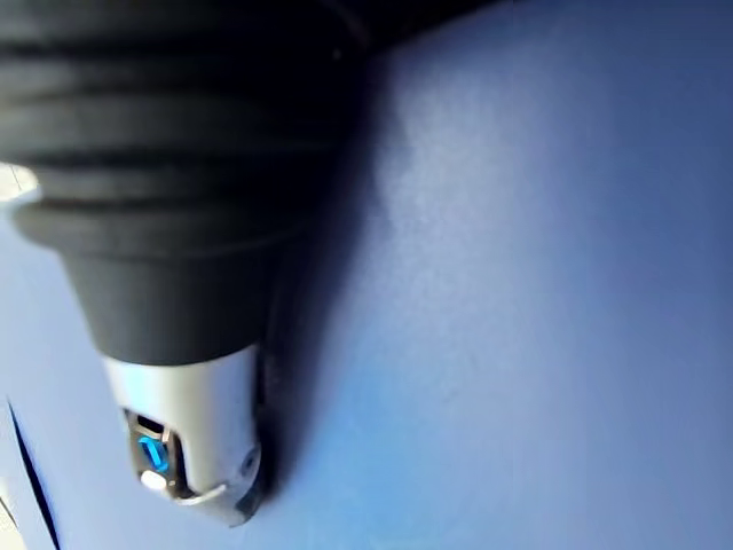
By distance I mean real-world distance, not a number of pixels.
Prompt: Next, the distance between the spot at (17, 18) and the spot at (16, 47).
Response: My estimate is 1.2 cm.

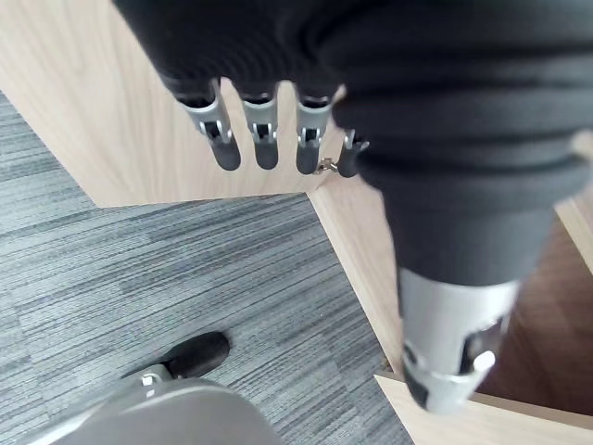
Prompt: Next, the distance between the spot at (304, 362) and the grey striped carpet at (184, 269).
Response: My estimate is 30.1 cm.

